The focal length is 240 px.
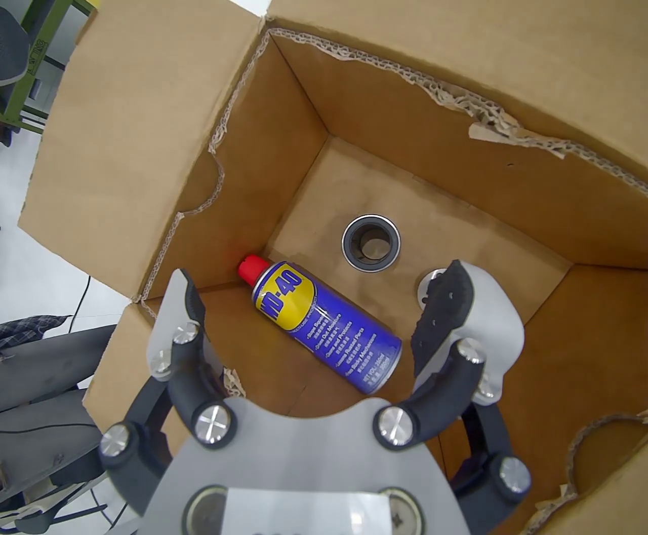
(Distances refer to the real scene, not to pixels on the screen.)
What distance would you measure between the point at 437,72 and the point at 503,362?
0.137 metres

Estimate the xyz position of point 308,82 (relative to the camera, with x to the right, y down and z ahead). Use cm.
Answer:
(-1.0, -14.2, 19.3)

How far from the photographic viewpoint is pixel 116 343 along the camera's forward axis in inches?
7.45

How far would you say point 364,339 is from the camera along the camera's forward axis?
0.230m

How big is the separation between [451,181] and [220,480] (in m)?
0.255

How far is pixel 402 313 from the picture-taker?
0.273 meters

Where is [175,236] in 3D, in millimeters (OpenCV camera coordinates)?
(-113, -16, 185)

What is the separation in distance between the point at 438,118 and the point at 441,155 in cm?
5.0

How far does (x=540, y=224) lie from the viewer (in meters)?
0.190

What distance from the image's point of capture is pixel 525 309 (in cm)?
23.6

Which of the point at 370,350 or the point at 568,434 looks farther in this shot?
the point at 370,350

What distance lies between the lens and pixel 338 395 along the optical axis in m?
0.222

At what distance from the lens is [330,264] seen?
0.972 ft

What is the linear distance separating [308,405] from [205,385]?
0.152 metres

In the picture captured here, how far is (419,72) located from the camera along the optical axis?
124 millimetres

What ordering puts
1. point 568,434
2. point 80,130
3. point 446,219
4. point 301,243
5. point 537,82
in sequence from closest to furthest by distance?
point 537,82, point 568,434, point 80,130, point 446,219, point 301,243

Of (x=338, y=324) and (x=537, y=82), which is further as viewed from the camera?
(x=338, y=324)

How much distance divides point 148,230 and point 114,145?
0.215ft

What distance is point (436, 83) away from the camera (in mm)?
122

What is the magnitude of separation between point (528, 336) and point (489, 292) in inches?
8.19

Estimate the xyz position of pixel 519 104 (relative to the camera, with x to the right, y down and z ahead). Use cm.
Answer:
(9.5, -7.2, 10.7)

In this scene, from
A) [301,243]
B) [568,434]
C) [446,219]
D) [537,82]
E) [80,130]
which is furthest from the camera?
[301,243]

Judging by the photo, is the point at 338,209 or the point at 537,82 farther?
the point at 338,209
